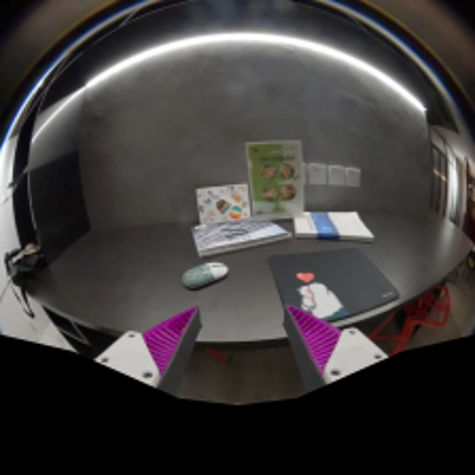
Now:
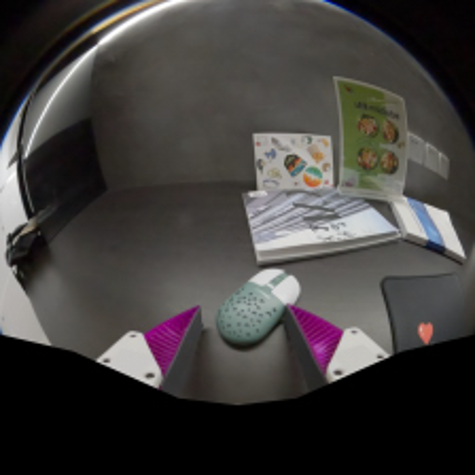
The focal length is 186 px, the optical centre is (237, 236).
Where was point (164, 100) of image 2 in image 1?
[137, 163]
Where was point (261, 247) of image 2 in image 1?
[201, 248]
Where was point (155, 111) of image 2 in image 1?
[131, 170]
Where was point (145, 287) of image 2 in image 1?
[142, 274]
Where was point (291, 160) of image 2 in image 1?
[220, 203]
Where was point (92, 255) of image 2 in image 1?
[98, 267]
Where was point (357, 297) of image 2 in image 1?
[252, 265]
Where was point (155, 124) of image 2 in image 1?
[131, 180]
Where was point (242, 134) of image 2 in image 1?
[189, 189]
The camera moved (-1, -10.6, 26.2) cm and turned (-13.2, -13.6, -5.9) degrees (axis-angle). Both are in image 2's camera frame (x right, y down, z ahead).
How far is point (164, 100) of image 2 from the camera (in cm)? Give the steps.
Match in image 1: (137, 163)
Lens distortion: too large to triangulate
Estimated depth ~ 42.9 cm
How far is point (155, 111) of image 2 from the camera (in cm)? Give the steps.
Match in image 1: (131, 170)
Lens distortion: too large to triangulate
Estimated depth ~ 45.5 cm
